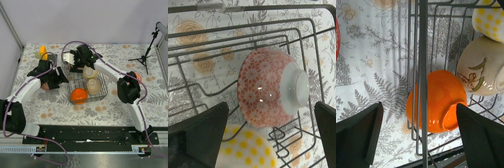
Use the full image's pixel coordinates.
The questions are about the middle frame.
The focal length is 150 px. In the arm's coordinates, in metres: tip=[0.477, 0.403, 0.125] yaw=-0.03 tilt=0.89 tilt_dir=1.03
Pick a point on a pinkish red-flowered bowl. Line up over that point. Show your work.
Pinkish red-flowered bowl: pixel (269, 92)
Spot straight below the gripper: (260, 99)
Gap right in the image: about 0.009 m
Gap up in the image: about 0.007 m
Image right, in the arm's axes = (cos(yaw), sin(yaw)) = (cos(-0.03), sin(-0.03)) = (1.000, -0.030)
Image up, in the arm's axes = (-sin(yaw), cos(yaw)) = (0.030, 1.000)
Move = gap right * image right + gap up * image up = 0.009 * (1.000, -0.030) + 0.007 * (0.030, 1.000) = (0.009, 0.007) m
Target = tip + move = (0.477, 0.403) + (0.009, 0.007) = (0.486, 0.410) m
Distance to move = sqrt(0.009^2 + 0.007^2) = 0.011 m
Lined up before the move (within 0.02 m)? 0.011 < 0.02, so yes
